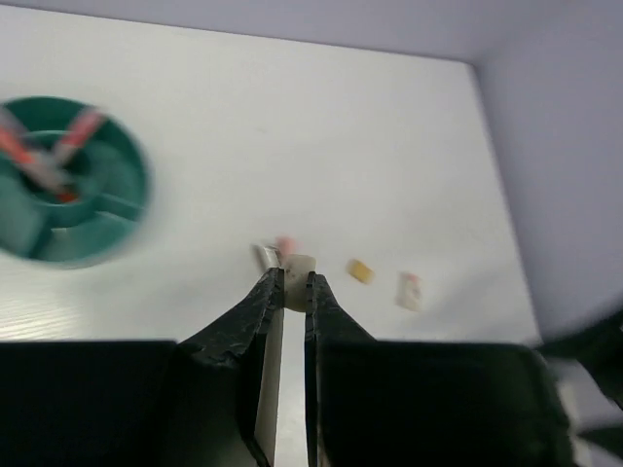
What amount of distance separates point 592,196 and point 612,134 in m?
0.11

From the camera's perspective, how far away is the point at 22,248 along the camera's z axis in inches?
12.34

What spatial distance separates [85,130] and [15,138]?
0.152 feet

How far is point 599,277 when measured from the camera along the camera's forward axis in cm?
71.6

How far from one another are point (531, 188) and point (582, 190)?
94 millimetres

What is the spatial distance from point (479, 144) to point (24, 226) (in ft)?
2.55

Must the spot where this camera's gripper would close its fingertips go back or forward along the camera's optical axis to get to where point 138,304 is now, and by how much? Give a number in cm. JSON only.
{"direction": "forward", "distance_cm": 27.6}

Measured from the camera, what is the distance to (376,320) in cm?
58.2

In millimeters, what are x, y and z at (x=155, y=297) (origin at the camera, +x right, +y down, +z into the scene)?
(-179, 69, 435)

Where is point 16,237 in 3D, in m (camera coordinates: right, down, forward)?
(-0.274, 0.001, 0.351)

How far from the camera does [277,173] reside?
54.2 centimetres

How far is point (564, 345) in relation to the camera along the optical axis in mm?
356

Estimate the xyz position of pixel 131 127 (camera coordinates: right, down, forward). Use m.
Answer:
(-0.215, -0.130, 0.454)

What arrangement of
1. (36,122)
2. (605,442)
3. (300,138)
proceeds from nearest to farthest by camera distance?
1. (605,442)
2. (36,122)
3. (300,138)

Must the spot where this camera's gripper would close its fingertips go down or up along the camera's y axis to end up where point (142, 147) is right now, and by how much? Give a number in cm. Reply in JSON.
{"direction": "up", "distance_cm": 12.4}

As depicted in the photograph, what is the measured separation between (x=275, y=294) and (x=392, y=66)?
688 mm

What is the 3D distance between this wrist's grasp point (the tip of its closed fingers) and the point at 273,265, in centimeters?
34.4

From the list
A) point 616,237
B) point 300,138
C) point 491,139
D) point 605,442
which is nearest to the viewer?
point 605,442

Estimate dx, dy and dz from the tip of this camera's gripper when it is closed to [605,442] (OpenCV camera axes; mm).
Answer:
(230, 140, 140)

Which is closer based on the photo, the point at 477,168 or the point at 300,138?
the point at 300,138

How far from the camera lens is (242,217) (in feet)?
1.66

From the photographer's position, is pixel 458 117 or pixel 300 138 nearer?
pixel 300 138

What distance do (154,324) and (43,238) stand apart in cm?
14.7

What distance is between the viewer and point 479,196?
2.492ft

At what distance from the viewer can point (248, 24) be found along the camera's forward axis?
1.768 ft

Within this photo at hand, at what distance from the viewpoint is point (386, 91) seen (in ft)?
2.23

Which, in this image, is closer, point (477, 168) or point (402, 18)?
point (402, 18)
